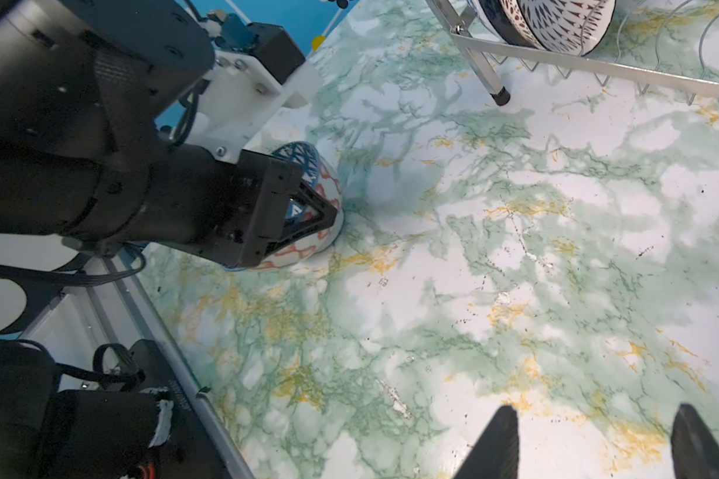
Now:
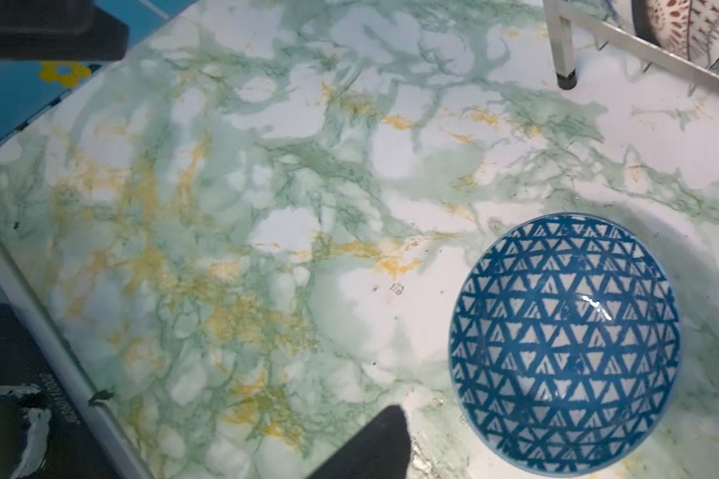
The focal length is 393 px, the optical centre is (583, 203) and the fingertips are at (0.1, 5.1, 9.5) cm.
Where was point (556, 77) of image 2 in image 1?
[492, 97]
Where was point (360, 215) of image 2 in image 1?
[359, 235]
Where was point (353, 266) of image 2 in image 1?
[354, 272]
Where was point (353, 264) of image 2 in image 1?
[355, 271]
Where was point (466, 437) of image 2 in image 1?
[430, 382]
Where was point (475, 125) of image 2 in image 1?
[437, 149]
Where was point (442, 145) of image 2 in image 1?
[414, 170]
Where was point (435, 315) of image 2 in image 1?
[409, 295]
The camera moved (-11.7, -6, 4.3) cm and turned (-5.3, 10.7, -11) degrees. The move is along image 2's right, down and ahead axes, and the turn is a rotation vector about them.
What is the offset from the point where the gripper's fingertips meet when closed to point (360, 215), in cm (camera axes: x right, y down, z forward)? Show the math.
Match in image 1: (359, 235)
Lens distortion: small
Without the rotation = (359, 235) rotated by (5.3, -10.7, 11) degrees = (250, 143)
Parallax in x = 250 - 360 = -110 px
Pixels from centre = 250 - 583 = -333 px
Depth = (focal length * move right - pixels from centre * move ahead) / parallax = (393 * (-11.7) - (-333) * 4.3) / (-110) = (-4598.1 - (-1431.9)) / (-110) = -3166.2 / (-110) = 28.8 cm
Right of the camera: about -16.5 cm
Down from the camera: about 0.8 cm
Offset = (right, down, depth) - fingertips = (-16.5, 0.8, 28.8) - (0.1, 5.1, 9.5) = (-16.6, -4.3, 19.3) cm
Is that point where the fingertips would close? no
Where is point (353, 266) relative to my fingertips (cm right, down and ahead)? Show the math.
Match in image 1: (354, 272)
Lens distortion: small
Without the rotation = (354, 272) rotated by (5.3, -10.7, 11) degrees = (238, 184)
Parallax in x = 238 - 353 = -115 px
Pixels from centre = 238 - 583 = -345 px
Depth = (focal length * move right - pixels from centre * move ahead) / parallax = (393 * (-11.7) - (-345) * 4.3) / (-115) = (-4598.1 - (-1483.5)) / (-115) = -3114.6 / (-115) = 27.1 cm
Right of the camera: about -16.0 cm
Down from the camera: about 4.1 cm
Offset = (right, down, depth) - fingertips = (-16.0, 4.1, 27.1) - (0.1, 5.1, 9.5) = (-16.1, -1.0, 17.6) cm
Is that point where the fingertips would close? no
